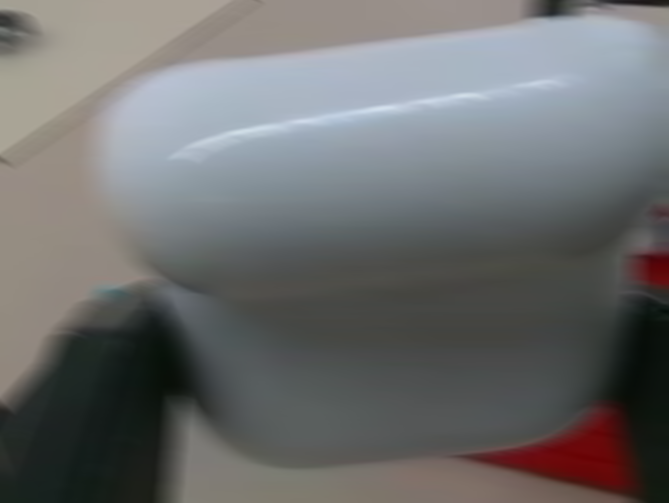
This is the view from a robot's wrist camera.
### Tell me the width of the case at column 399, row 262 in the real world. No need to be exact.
4 centimetres

